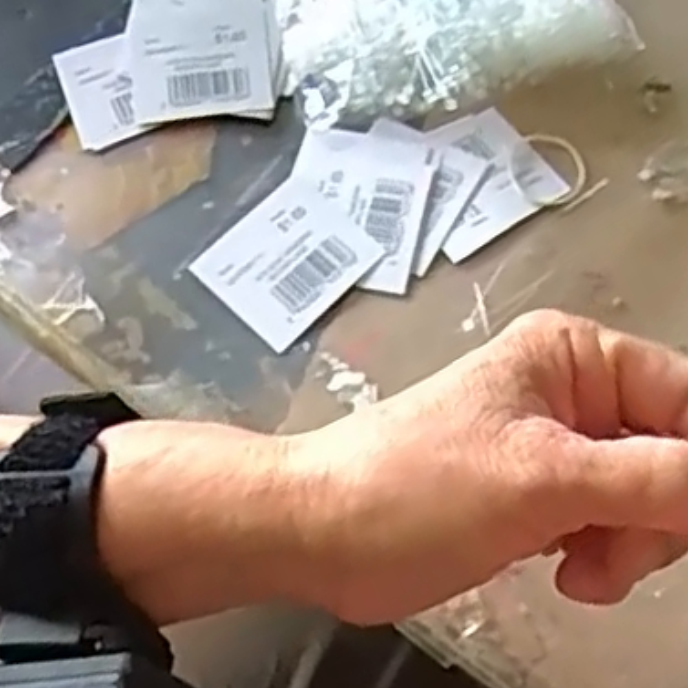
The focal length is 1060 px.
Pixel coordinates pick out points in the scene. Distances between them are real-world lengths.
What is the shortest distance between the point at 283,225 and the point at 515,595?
0.163 m

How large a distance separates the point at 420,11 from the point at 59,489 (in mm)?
249

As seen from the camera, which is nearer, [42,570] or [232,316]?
[42,570]

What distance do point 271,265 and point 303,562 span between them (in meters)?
0.173

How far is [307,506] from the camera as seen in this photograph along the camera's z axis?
0.812 feet

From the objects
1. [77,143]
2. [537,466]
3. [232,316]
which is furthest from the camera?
[77,143]

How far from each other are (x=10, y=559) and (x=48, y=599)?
0.018 metres

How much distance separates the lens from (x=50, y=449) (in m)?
0.273

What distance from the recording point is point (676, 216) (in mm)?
401

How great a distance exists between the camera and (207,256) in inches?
16.08

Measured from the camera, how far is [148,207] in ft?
1.394

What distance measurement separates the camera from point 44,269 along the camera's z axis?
1.345 feet

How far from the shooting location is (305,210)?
41.1cm

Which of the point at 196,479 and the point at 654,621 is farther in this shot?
the point at 654,621

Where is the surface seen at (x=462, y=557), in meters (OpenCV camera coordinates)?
(0.027, 0.049, 0.246)

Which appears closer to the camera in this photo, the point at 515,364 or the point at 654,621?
the point at 515,364

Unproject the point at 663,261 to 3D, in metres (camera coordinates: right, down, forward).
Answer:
(0.120, -0.031, 0.391)

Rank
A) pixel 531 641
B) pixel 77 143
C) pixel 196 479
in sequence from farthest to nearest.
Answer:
pixel 77 143 > pixel 531 641 > pixel 196 479

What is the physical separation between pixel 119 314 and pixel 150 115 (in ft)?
0.288

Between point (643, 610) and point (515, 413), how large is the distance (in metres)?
0.129

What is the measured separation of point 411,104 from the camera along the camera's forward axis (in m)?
0.417

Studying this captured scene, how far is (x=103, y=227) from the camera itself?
16.62 inches

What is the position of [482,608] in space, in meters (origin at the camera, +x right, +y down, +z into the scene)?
(0.045, 0.085, 0.343)
